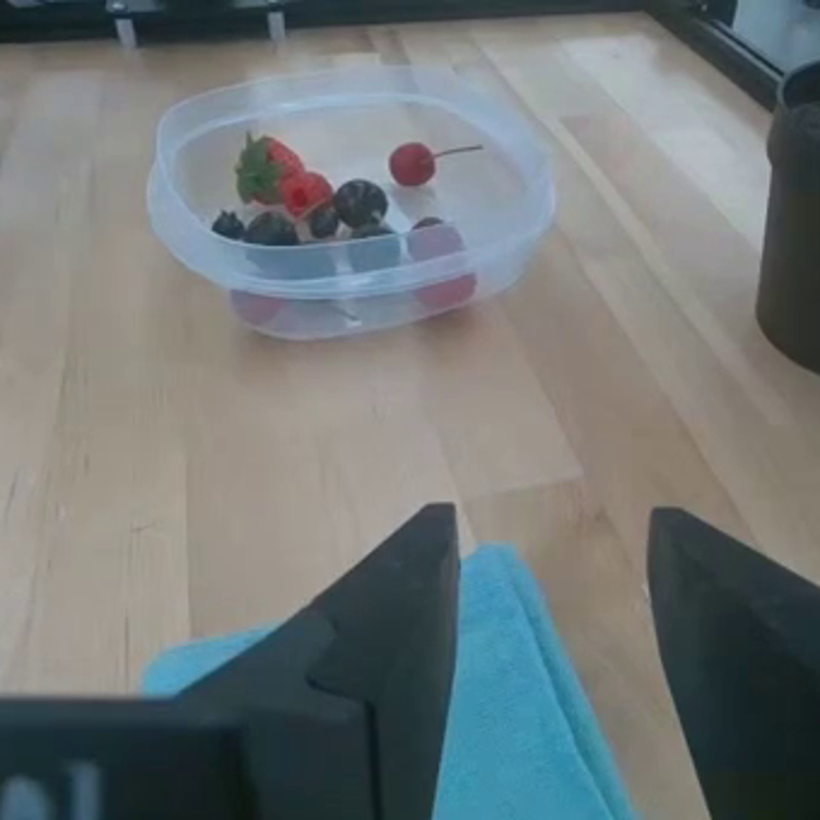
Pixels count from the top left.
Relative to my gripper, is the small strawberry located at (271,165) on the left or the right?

left

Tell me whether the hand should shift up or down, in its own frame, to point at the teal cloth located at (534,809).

down

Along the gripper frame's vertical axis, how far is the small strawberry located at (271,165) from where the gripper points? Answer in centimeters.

up 4.5 centimeters

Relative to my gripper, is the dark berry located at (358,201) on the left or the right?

left

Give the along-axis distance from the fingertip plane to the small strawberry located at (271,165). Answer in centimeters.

around 30.1 centimeters

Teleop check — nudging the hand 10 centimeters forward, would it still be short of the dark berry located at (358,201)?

yes

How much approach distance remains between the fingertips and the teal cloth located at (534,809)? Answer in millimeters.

around 42 millimeters

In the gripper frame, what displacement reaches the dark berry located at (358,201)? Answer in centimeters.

left 6.9 centimeters, up 2.9 centimeters and forward 29.0 centimeters

